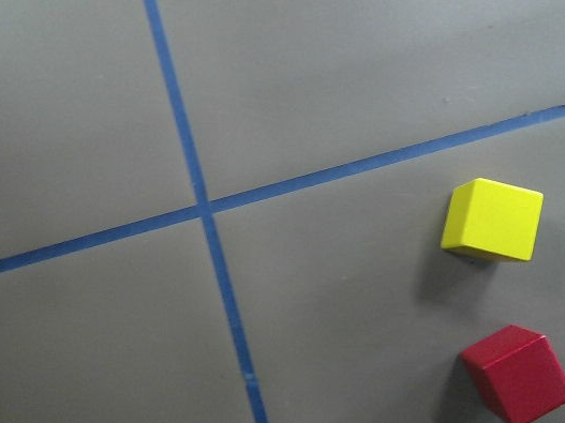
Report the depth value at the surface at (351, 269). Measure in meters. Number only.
0.383
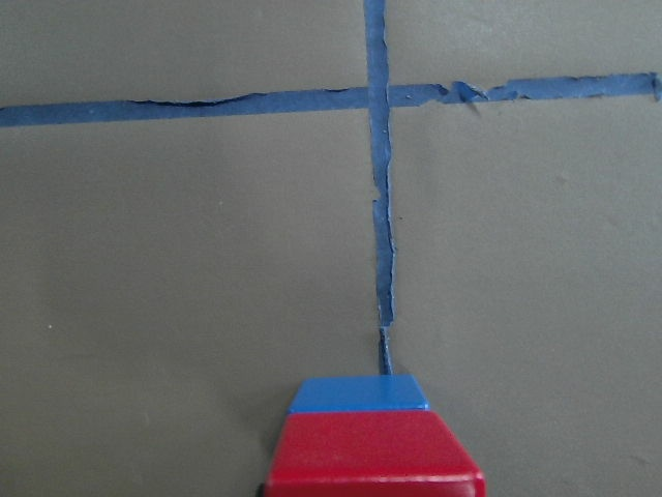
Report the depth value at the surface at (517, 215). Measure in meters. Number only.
0.215
